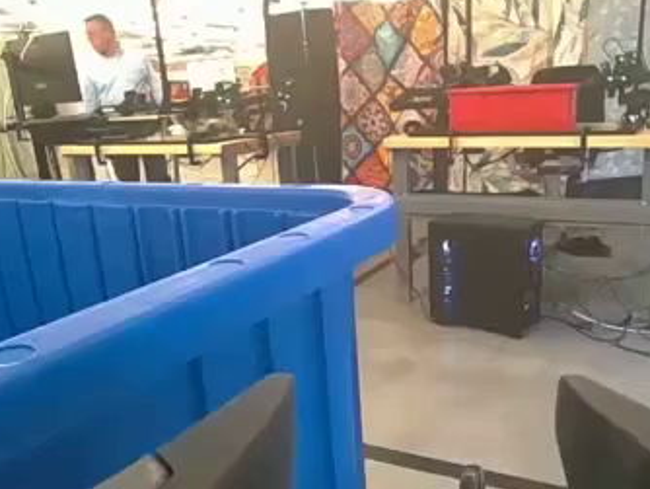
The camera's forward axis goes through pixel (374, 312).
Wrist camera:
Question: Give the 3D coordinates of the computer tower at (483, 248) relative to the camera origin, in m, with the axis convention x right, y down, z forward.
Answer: (0.473, -0.258, 2.793)

